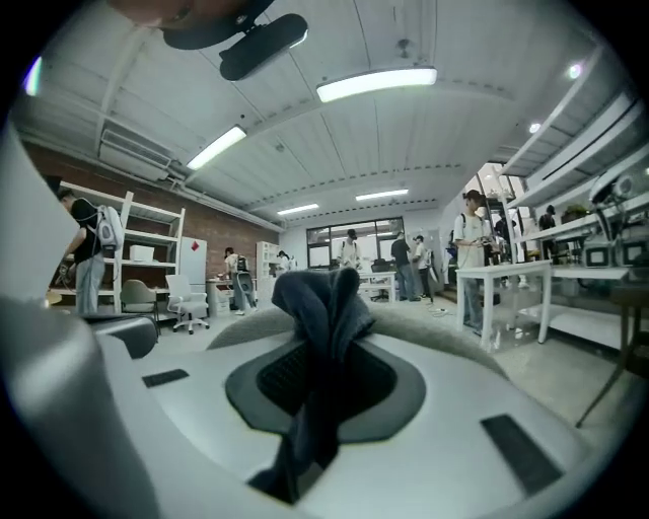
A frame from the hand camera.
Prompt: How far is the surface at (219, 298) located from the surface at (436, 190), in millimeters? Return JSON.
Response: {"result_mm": 6092}

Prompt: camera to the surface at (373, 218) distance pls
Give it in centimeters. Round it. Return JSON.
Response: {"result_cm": 489}

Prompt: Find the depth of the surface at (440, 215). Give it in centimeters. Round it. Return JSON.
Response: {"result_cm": 426}

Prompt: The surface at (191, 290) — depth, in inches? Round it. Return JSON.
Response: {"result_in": 86}

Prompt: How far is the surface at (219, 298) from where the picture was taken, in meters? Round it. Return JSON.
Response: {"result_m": 2.77}

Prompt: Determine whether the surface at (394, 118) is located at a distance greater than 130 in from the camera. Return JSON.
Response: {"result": false}

